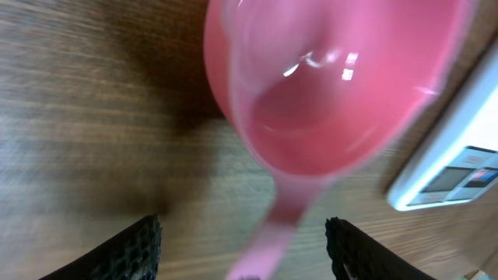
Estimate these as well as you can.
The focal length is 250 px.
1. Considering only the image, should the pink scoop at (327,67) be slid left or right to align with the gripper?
Left
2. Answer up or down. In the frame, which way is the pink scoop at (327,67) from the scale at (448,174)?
Up
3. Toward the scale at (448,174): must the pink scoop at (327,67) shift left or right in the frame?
Right
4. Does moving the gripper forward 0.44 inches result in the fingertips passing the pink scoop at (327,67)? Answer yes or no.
No
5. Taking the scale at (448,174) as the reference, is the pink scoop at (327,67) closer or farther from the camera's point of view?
Closer
